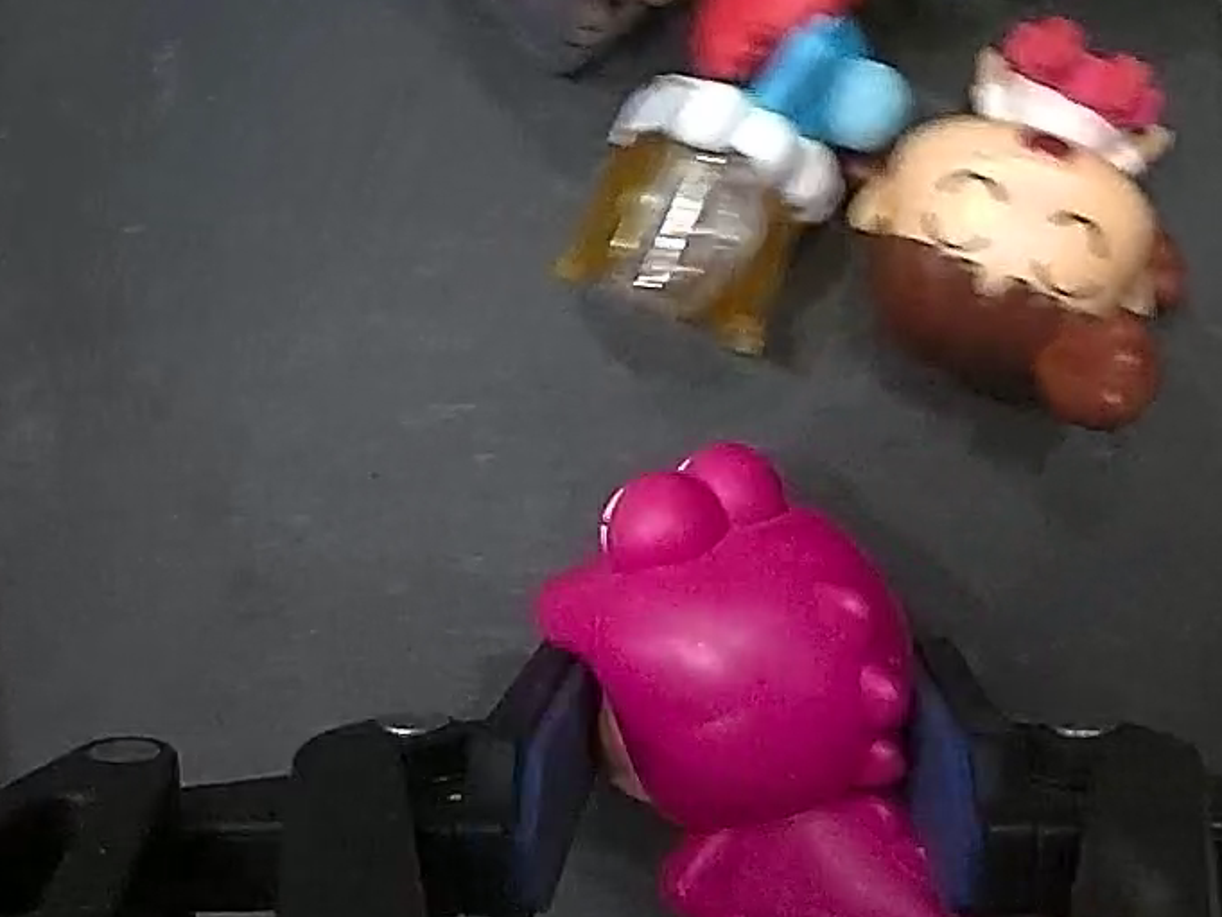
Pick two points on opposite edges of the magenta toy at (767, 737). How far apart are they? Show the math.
Actual size ≈ 2.7 cm
Endpoints: (647, 792), (911, 672)
Apparent size = √((911 - 647)² + (792 - 672)²) = 290 px
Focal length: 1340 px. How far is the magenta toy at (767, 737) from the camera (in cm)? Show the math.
Distance = focal length · actual size / apparent size = 1340 · 2.7 / 290 = 12.5 cm
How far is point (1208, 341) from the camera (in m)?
0.16
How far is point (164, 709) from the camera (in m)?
0.17
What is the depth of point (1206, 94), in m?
0.17
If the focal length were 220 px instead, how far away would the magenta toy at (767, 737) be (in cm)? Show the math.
Distance = focal length · actual size / apparent size = 220 · 2.7 / 290 = 2.0 cm
